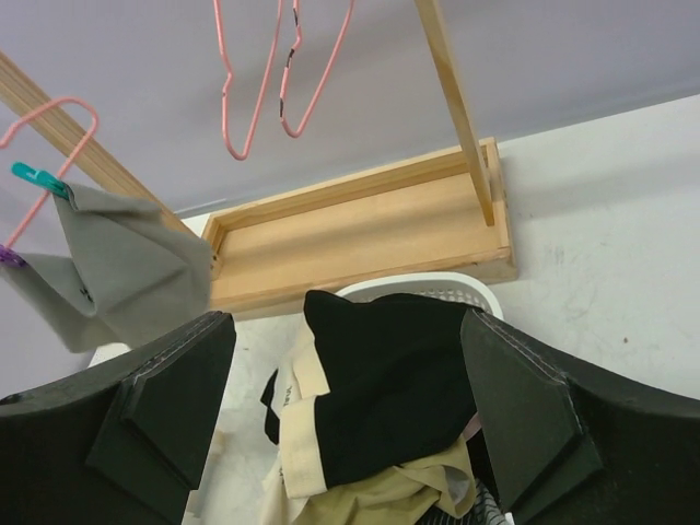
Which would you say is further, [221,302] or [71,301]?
[221,302]

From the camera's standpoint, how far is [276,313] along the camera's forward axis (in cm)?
70.3

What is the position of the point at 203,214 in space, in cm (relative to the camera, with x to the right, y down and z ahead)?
(-33.6, -10.8, 100.4)

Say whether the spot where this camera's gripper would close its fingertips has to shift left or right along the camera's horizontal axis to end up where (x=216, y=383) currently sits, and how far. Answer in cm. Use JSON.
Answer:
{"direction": "left", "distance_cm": 3.8}

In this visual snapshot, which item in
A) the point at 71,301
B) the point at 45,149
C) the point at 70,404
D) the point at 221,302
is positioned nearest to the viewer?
the point at 70,404

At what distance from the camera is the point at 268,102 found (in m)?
0.779

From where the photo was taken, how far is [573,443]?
0.074 m

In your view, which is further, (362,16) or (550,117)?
(550,117)

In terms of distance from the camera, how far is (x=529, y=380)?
0.091 meters

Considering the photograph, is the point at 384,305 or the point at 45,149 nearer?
the point at 384,305

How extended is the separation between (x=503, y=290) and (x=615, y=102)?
386mm

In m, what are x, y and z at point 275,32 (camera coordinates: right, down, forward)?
(-0.114, -0.358, 0.669)

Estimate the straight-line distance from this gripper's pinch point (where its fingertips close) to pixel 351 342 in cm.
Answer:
30.9

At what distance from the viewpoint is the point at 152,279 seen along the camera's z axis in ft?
1.326

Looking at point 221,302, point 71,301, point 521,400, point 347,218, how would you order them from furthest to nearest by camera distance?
1. point 347,218
2. point 221,302
3. point 71,301
4. point 521,400

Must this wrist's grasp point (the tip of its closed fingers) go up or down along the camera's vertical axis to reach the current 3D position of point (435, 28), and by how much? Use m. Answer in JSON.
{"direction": "up", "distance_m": 0.242}

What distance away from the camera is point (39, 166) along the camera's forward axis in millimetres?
838

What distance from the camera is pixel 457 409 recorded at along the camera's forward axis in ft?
1.156

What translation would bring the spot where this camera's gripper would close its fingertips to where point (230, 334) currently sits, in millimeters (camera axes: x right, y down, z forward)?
(-39, 7, 2)

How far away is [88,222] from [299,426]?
0.846 ft

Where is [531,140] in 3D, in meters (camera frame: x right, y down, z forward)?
(0.299, -0.197, 0.698)

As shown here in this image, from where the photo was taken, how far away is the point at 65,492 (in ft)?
0.216

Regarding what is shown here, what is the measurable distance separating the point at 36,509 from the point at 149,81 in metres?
0.859

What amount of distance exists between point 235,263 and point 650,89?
0.755 meters

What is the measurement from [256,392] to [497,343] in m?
0.579

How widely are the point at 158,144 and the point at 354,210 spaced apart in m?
0.458

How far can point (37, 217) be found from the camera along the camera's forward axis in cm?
82.1
